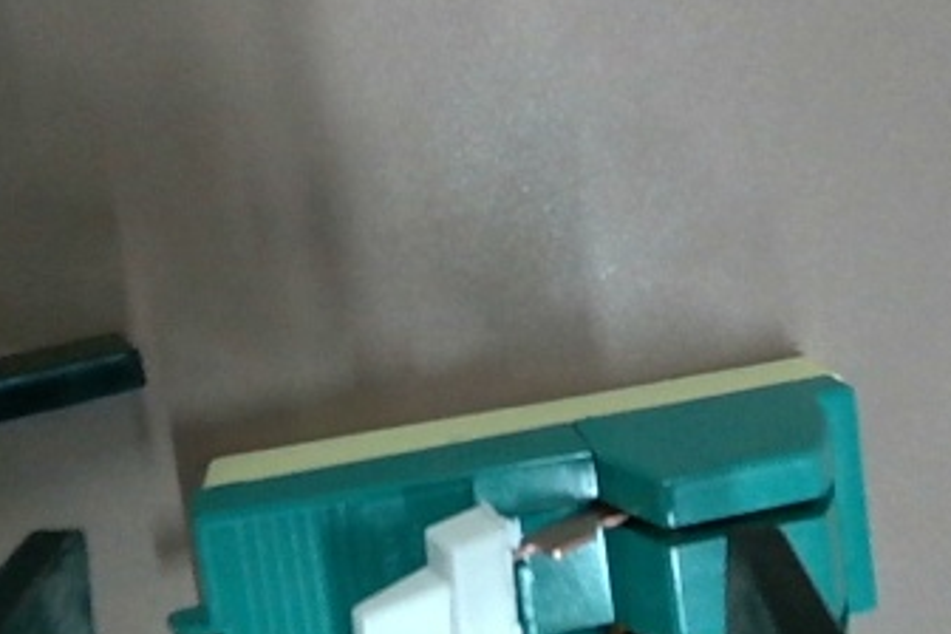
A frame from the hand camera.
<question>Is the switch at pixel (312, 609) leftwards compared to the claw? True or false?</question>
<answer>True.</answer>
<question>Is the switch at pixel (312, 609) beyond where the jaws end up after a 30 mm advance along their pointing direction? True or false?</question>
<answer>False.</answer>
